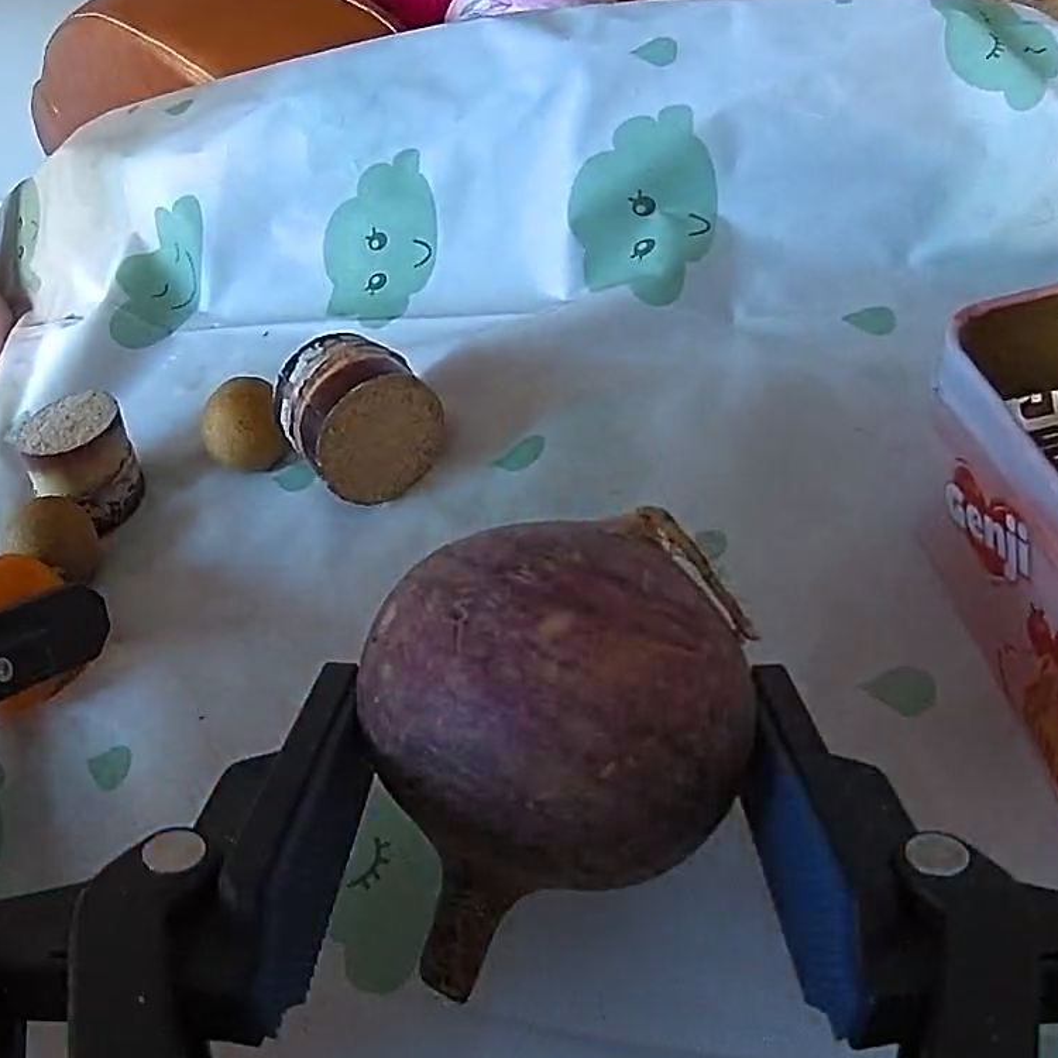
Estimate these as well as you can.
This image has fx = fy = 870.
Tell me the distance between the camera and the purple fruit seen at (556, 708). Tell me briefly.
Around 9.0 cm.
is the purple fruit seen at (556, 708) over 2 cm wide
Reply YES or NO.
YES
